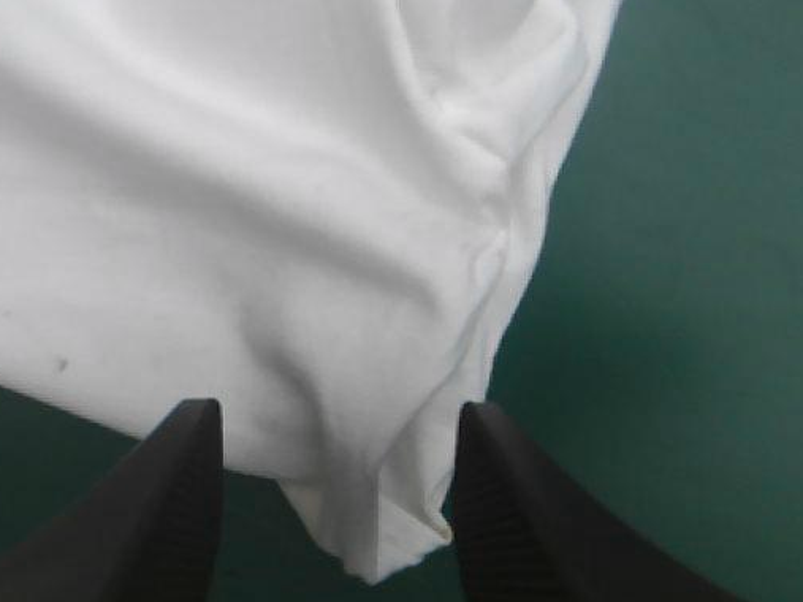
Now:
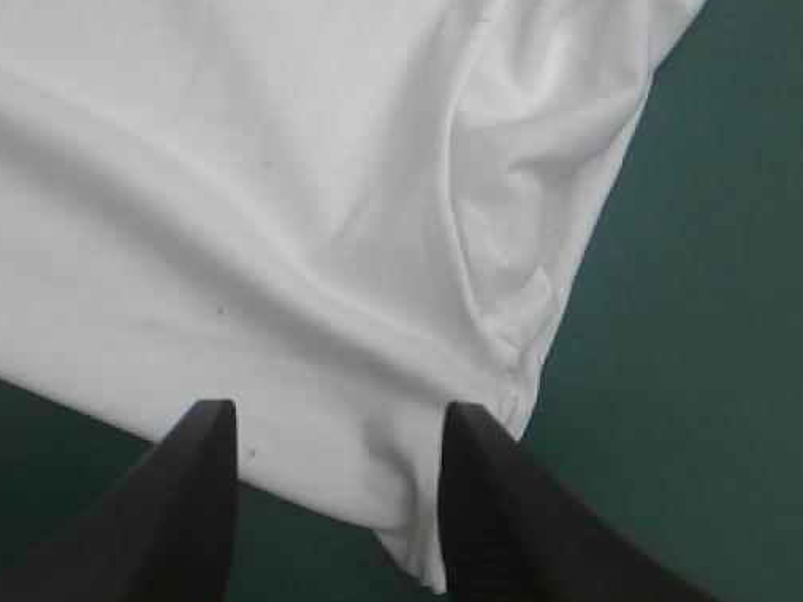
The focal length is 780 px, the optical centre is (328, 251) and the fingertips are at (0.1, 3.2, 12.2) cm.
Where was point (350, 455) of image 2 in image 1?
[223, 360]
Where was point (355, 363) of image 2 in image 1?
[215, 205]
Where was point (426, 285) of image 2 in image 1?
[325, 48]
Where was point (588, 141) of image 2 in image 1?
out of view
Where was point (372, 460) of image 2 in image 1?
[257, 368]
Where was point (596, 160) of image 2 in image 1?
out of view
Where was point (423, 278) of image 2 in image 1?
[317, 31]
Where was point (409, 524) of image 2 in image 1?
[316, 476]
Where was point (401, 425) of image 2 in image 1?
[299, 310]
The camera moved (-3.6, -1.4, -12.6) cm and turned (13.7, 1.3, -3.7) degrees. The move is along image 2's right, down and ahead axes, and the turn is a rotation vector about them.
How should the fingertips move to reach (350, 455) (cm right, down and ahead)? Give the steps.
Match in image 1: (223, 360)
Lens distortion: small
Corrected for the turn = (223, 360) rotated by (-13.7, -1.3, 3.7) degrees = (184, 553)
Shift in x = 184 - 350 = -166 px
Pixels from centre = 184 - 328 = -144 px
Depth = (focal length * move right - pixels from centre * move ahead) / shift = (780 * (-3.6) - (-144) * (-12.6)) / (-166) = (-2808 - 1814.4) / (-166) = -4622.4 / (-166) = 27.8 cm
Right of the camera = (x - centre x) * depth / focal length = (350 - 328) * 27.8 / 780 = 0.8 cm
Down from the camera = (y - centre y) * depth / focal length = (455 - 251) * 27.8 / 780 = 7.3 cm
Offset = (right, down, depth) - fingertips = (0.8, 7.3, 27.8) - (0.1, 3.2, 12.2) = (0.7, 4.1, 15.6) cm
If I closed now, would that point be between the fingertips? no
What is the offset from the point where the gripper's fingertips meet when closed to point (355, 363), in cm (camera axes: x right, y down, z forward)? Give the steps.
Match in image 1: (215, 205)
Lens distortion: small
Corrected for the turn = (215, 205) rotated by (-13.7, -1.3, 3.7) degrees = (192, 385)
Shift in x = 192 - 355 = -163 px
Pixels from centre = 192 - 328 = -136 px
Depth = (focal length * move right - pixels from centre * move ahead) / shift = (780 * (-3.6) - (-136) * (-12.6)) / (-163) = (-2808 - 1713.6) / (-163) = -4521.6 / (-163) = 27.7 cm
Right of the camera = (x - centre x) * depth / focal length = (355 - 328) * 27.7 / 780 = 1.0 cm
Down from the camera = (y - centre y) * depth / focal length = (363 - 251) * 27.7 / 780 = 4.0 cm
Offset = (right, down, depth) - fingertips = (1.0, 4.0, 27.7) - (0.1, 3.2, 12.2) = (0.9, 0.8, 15.5) cm
If I closed now, would that point be between the fingertips? no
